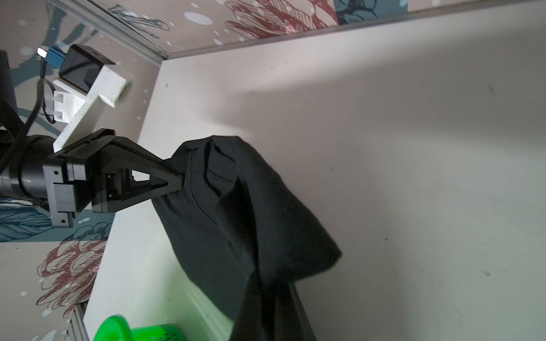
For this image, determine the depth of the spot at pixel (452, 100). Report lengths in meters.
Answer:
~0.204 m
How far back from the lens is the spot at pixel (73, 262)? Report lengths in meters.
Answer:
~0.573 m
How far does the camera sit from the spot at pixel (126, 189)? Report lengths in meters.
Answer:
~0.205 m
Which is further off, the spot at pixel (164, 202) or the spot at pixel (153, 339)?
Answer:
the spot at pixel (153, 339)
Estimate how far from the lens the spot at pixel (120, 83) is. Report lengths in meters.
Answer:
~0.162 m
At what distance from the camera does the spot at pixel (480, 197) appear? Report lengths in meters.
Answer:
~0.182 m
